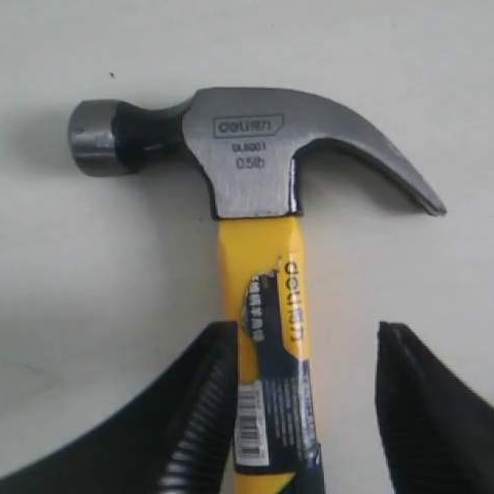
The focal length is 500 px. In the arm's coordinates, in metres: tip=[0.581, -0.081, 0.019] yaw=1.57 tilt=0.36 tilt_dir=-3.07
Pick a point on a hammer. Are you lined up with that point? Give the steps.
Hammer: pixel (247, 136)
Going straight down, the gripper lands at: (313, 338)
Gap right in the picture ≈ -0.018 m
Gap up in the picture ≈ 0.056 m
Picture right, in the arm's axes = (cos(yaw), sin(yaw)) = (cos(1.57), sin(1.57)) = (0.001, 1.000)
Picture up, in the arm's axes = (-sin(yaw), cos(yaw)) = (-1.000, 0.001)
Move = gap right × picture right + gap up × picture up = -0.018 × (0.001, 1.000) + 0.056 × (-1.000, 0.001) = (-0.056, -0.018) m
New position = tip + move = (0.581, -0.081) + (-0.056, -0.018) = (0.525, -0.099) m
Distance to move = √((-0.056)² + (-0.018)²) = 0.059 m
Lined up (within 0.02 m)? 0.059 ≥ 0.02, so no
